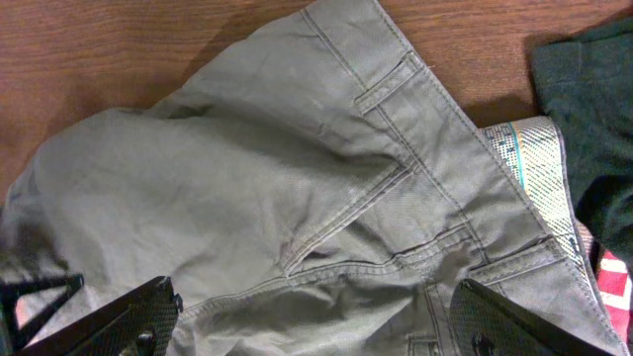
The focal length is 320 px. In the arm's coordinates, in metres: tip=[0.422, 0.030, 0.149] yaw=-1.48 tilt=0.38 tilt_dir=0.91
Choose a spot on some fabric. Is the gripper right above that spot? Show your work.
Fabric: at (307, 188)
Going straight down, the gripper lands at: (369, 197)
Gap right in the picture ~ -0.043 m
Gap up in the picture ~ 0.005 m
Picture right, in the arm's axes = (cos(yaw), sin(yaw)) = (cos(-1.48), sin(-1.48)) = (0.091, -0.996)
Picture up, in the arm's axes = (-sin(yaw), cos(yaw)) = (0.996, 0.091)
Move = gap right * picture right + gap up * picture up = -0.043 * (0.091, -0.996) + 0.005 * (0.996, 0.091) = (0.001, 0.043) m
Target = tip + move = (0.422, 0.030) + (0.001, 0.043) = (0.423, 0.073) m
Length of the move = sqrt(0.001**2 + 0.043**2) = 0.043 m
Lined up (within 0.02 m)? 0.043 >= 0.02, so no
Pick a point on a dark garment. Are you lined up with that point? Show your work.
Dark garment: at (581, 65)
Going straight down, the gripper lands at: (369, 197)
Gap right in the picture ~ 0.118 m
Gap up in the picture ~ 0.084 m
Picture right, in the arm's axes = (cos(yaw), sin(yaw)) = (cos(-1.48), sin(-1.48)) = (0.091, -0.996)
Picture up, in the arm's axes = (-sin(yaw), cos(yaw)) = (0.996, 0.091)
Move = gap right * picture right + gap up * picture up = 0.118 * (0.091, -0.996) + 0.084 * (0.996, 0.091) = (0.094, -0.110) m
Target = tip + move = (0.422, 0.030) + (0.094, -0.110) = (0.516, -0.080) m
Length of the move = sqrt(0.094**2 + (-0.110)**2) = 0.145 m
Lined up (within 0.02 m)? 0.145 >= 0.02, so no
